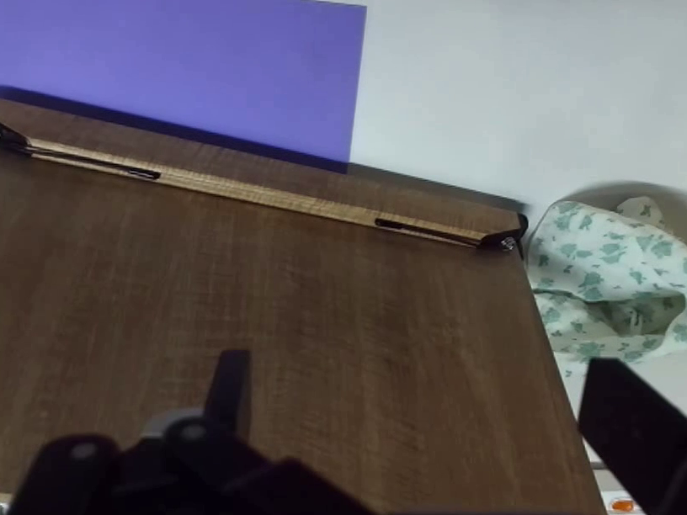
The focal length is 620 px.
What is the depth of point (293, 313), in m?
0.380
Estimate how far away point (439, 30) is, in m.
0.439
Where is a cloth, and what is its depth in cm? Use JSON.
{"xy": [604, 252], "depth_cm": 49.0}
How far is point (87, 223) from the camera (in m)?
0.385
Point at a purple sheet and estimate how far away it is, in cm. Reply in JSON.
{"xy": [174, 67], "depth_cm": 43.3}
